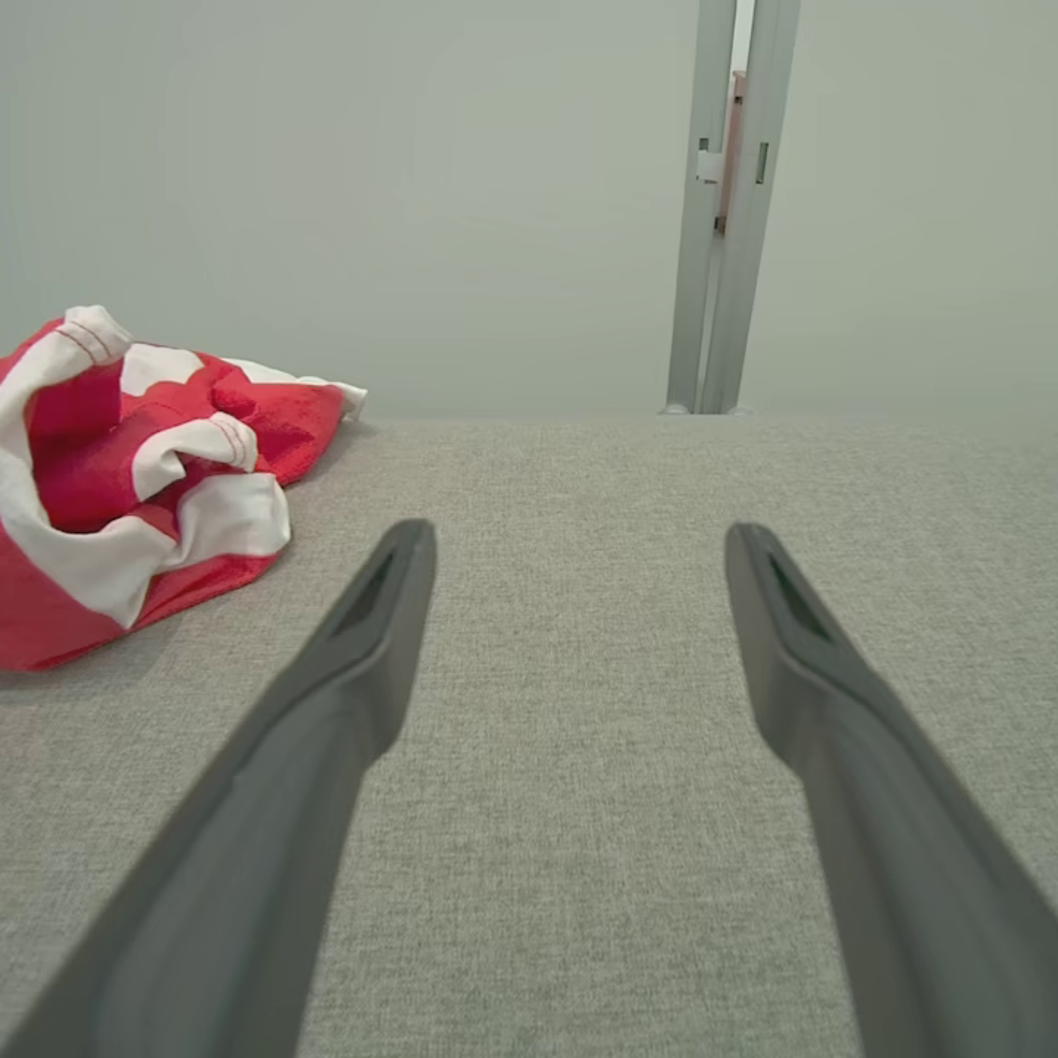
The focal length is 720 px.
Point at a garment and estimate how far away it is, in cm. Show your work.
Pixel: (137, 526)
Opposite edges: (19, 348), (134, 628)
Span in pixels = sqrt((134 - 19)^2 + (628 - 348)^2) = 303 px
Actual span ≈ 10.4 cm
Depth = focal length * actual span / span in pixels = 720 * 10.4 / 303 = 24.7 cm
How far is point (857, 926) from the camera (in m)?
0.064
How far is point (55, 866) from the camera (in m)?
0.196
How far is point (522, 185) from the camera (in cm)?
65.8
